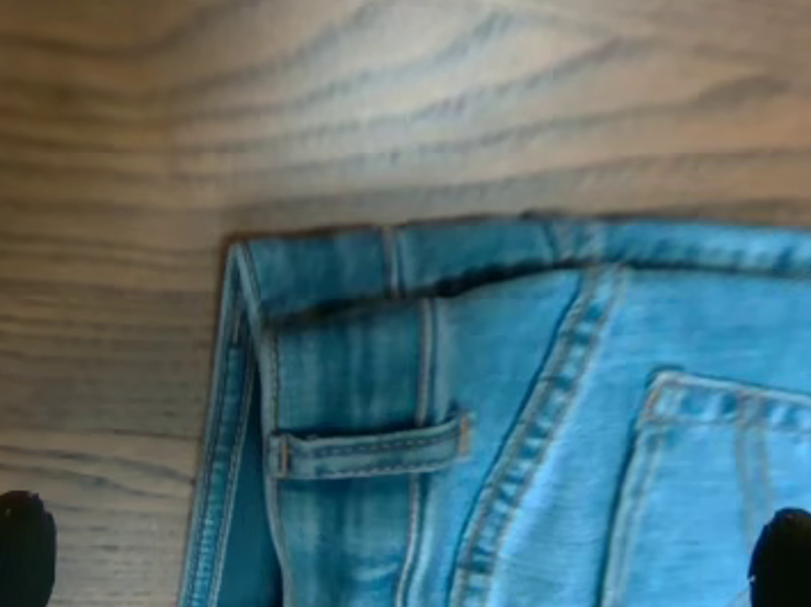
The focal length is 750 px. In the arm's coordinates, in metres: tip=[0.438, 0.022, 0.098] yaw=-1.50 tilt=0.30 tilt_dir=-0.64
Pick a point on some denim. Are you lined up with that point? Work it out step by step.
Denim: at (535, 398)
Where the gripper would land: (341, 352)
Error right in the image: about 0.050 m
Error up in the image: about -0.019 m
Image right, in the arm's axes = (cos(yaw), sin(yaw)) = (cos(-1.50), sin(-1.50)) = (0.071, -0.997)
Image up, in the arm's axes = (-sin(yaw), cos(yaw)) = (0.997, 0.071)
Move = error right * image right + error up * image up = 0.050 * (0.071, -0.997) + (-0.019) * (0.997, 0.071) = (-0.015, -0.051) m
Target = tip + move = (0.438, 0.022) + (-0.015, -0.051) = (0.423, -0.029) m
Length of the move = sqrt((-0.015)^2 + (-0.051)^2) = 0.053 m
Lined up (within 0.02 m)? 0.053 >= 0.02, so no
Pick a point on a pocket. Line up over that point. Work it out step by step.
Pocket: at (750, 450)
Where the gripper would land: (341, 352)
Error right in the image: about 0.119 m
Error up in the image: about -0.044 m
Image right, in the arm's axes = (cos(yaw), sin(yaw)) = (cos(-1.50), sin(-1.50)) = (0.071, -0.997)
Image up, in the arm's axes = (-sin(yaw), cos(yaw)) = (0.997, 0.071)
Move = error right * image right + error up * image up = 0.119 * (0.071, -0.997) + (-0.044) * (0.997, 0.071) = (-0.035, -0.122) m
Target = tip + move = (0.438, 0.022) + (-0.035, -0.122) = (0.403, -0.100) m
Length of the move = sqrt((-0.035)^2 + (-0.122)^2) = 0.127 m
Lined up before moving (within 0.02 m)? 0.127 >= 0.02, so no
